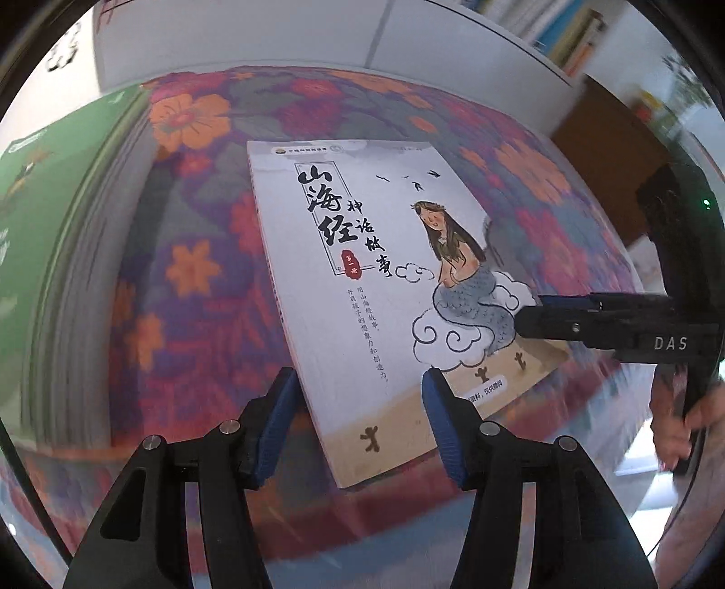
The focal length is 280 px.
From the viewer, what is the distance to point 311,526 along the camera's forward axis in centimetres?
9.0

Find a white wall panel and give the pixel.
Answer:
(271, 32)

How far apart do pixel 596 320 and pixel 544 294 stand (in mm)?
92

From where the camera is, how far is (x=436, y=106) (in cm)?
31.3

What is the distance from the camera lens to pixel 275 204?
156 mm

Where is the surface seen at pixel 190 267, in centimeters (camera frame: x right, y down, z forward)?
(-8.7, -1.8, 12.3)

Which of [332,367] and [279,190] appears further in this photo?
[279,190]

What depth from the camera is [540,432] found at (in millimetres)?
139

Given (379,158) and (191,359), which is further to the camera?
(379,158)

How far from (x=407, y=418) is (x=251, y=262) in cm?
11.0

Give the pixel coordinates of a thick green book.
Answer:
[49, 217]

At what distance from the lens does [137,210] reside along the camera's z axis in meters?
0.130

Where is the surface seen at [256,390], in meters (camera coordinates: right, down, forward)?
(-0.045, 0.039, 0.111)

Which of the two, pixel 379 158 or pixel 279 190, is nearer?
pixel 279 190

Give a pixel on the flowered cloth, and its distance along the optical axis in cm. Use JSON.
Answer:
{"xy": [195, 271], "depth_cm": 12.3}

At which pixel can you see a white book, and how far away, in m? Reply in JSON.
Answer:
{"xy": [362, 271], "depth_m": 0.152}

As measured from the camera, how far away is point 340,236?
159 millimetres

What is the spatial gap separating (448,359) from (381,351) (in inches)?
1.51

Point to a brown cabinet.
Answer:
(602, 150)

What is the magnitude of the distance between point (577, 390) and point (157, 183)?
1.140 ft

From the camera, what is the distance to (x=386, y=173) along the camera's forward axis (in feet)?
0.653

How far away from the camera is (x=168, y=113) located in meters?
0.177
